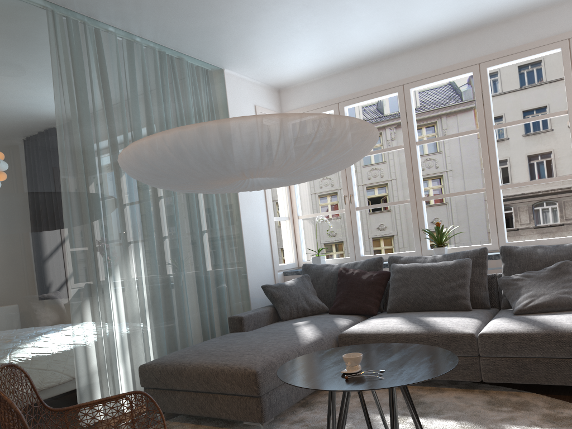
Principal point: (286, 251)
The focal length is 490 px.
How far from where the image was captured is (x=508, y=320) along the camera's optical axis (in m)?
3.18

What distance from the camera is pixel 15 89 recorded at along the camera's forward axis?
2.90 meters

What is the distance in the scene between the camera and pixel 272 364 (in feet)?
9.45

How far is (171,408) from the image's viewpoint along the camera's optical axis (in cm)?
311

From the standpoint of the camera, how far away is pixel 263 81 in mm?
5112

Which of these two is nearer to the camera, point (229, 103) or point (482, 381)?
point (482, 381)

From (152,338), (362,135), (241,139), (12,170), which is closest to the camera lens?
(241,139)

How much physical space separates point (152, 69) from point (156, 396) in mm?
2459

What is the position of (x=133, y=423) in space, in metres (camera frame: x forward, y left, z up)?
(2.38, 0.73, -0.83)

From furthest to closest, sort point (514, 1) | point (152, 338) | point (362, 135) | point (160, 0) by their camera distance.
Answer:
1. point (514, 1)
2. point (152, 338)
3. point (160, 0)
4. point (362, 135)

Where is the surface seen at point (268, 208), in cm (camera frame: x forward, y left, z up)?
(504, 18, 44)

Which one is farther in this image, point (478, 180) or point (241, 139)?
point (478, 180)

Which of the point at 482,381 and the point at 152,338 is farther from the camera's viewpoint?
the point at 152,338

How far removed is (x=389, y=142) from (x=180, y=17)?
6106cm

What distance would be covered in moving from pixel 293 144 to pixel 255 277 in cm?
262

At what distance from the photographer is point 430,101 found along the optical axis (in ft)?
192

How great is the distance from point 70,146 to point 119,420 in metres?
1.80

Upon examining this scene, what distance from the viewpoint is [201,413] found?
9.78 feet

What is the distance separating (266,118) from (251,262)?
2.68 meters

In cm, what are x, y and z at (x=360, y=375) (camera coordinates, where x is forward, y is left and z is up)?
(215, -32, -54)

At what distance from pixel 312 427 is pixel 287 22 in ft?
9.70

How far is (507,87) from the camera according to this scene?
54164 mm

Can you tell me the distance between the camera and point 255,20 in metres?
3.73
